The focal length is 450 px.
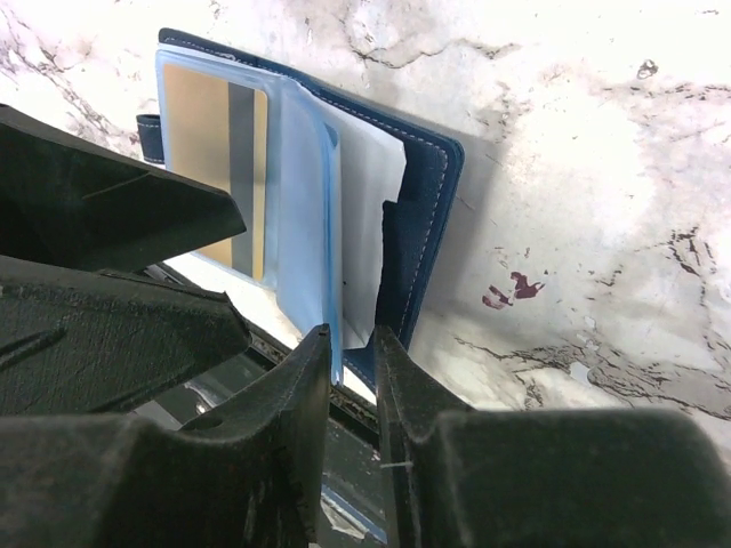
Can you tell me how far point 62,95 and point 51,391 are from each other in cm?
26.3

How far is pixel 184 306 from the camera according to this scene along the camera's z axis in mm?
93

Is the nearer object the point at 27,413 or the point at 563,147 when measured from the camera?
the point at 27,413

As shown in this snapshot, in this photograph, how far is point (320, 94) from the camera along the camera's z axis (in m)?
0.16

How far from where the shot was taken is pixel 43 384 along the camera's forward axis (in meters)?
0.09

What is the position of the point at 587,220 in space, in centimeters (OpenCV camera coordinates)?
(6.2, -1.6, 12.6)

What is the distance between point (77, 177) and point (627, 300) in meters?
0.17

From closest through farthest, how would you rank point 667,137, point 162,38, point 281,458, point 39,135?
point 281,458 → point 667,137 → point 39,135 → point 162,38

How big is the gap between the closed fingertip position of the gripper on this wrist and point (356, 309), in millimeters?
20

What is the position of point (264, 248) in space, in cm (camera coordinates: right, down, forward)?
(-4.6, -1.3, 19.9)

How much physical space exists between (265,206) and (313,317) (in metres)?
0.05

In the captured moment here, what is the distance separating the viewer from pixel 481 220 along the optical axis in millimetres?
145

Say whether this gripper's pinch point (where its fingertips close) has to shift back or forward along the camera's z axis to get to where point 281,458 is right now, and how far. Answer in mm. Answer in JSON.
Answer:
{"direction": "back", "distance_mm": 65}

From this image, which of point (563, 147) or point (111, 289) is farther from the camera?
point (563, 147)

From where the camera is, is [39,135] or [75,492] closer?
[75,492]

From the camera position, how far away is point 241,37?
0.571 feet

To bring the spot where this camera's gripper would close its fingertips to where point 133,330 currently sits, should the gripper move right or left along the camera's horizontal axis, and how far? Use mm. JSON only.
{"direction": "left", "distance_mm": 42}

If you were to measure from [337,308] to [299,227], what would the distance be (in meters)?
0.03

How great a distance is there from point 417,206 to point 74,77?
240mm

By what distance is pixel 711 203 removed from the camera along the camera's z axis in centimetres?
10.8

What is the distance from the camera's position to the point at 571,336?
0.468 feet

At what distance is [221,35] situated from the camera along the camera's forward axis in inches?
7.10

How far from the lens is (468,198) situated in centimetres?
14.5

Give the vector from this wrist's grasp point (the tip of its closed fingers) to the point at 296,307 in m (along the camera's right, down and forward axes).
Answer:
(-0.024, -0.007, 0.036)

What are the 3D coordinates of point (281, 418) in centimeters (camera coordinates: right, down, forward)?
(-1.6, 2.6, 8.2)

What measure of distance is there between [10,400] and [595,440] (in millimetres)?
106

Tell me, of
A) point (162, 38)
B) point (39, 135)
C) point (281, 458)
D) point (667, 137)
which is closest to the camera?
point (281, 458)
